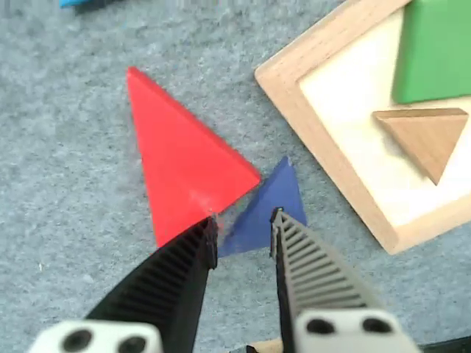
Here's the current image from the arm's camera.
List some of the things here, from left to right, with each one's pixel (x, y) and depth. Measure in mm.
- red triangle block: [191, 175], 137 mm
- blue triangle block: [251, 231], 160 mm
- wooden puzzle tray: [328, 84], 123 mm
- brown wooden triangle block: [429, 137], 129 mm
- green block: [433, 62], 112 mm

